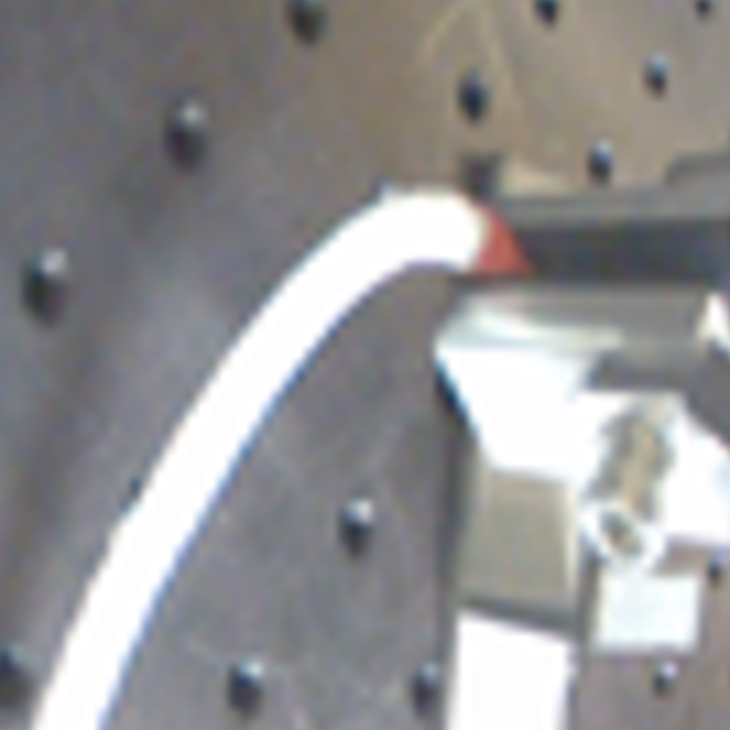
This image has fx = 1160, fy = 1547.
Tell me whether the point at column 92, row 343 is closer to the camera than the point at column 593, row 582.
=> yes
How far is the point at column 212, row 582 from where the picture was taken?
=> The depth is 5.9 in.
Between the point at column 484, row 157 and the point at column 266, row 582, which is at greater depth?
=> the point at column 484, row 157
